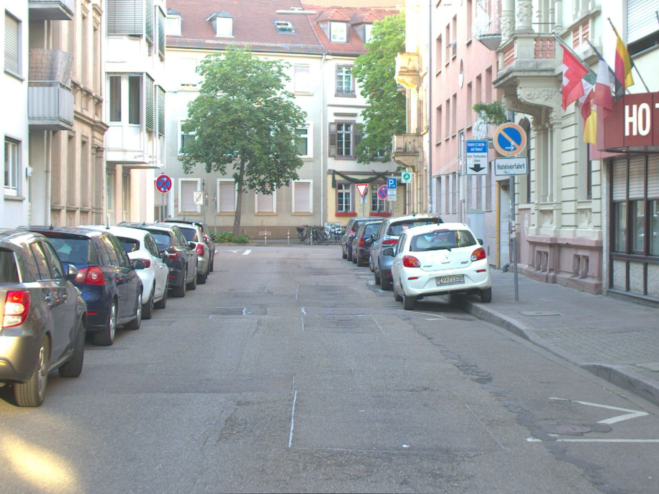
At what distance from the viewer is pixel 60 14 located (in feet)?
112

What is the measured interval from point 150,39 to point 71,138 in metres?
10.5

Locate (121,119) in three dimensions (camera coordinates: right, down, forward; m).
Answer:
(-6.83, -4.16, 46.26)

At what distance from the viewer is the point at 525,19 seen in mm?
32763

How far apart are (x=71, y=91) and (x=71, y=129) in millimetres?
4215

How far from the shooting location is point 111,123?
4287cm

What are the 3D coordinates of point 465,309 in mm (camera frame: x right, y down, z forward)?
(2487, 1129, 25800)

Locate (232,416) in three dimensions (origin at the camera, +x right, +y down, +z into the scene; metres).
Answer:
(-0.77, 1.34, 11.19)

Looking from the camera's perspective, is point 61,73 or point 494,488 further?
point 61,73

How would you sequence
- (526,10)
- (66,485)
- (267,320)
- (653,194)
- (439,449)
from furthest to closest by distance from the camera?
(526,10)
(653,194)
(267,320)
(439,449)
(66,485)

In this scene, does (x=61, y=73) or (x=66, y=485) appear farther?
(x=61, y=73)

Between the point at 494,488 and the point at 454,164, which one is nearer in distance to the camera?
the point at 494,488

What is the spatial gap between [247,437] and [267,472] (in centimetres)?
145

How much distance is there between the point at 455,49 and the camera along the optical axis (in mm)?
56092

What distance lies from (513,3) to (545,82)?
380 inches

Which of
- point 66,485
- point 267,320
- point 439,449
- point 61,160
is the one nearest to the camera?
point 66,485

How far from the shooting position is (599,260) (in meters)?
28.1

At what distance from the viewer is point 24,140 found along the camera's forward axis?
3126cm

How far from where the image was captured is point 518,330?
2050 cm

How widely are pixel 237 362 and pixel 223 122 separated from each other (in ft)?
211

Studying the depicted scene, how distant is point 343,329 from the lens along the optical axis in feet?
65.9

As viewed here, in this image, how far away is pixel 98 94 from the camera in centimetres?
4115

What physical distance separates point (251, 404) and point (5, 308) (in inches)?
89.2
